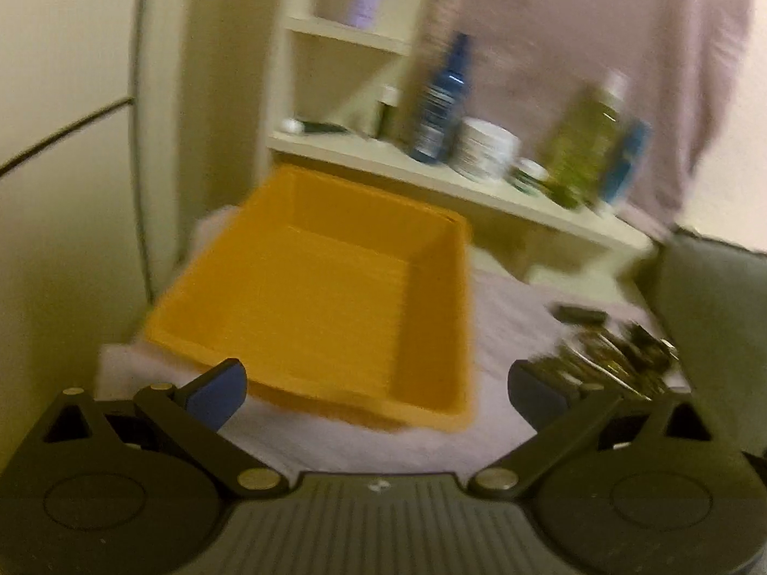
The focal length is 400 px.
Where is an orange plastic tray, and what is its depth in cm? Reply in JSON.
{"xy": [332, 286], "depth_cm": 38.6}
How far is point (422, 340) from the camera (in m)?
0.340
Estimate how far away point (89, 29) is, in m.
0.287
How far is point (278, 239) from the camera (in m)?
0.408
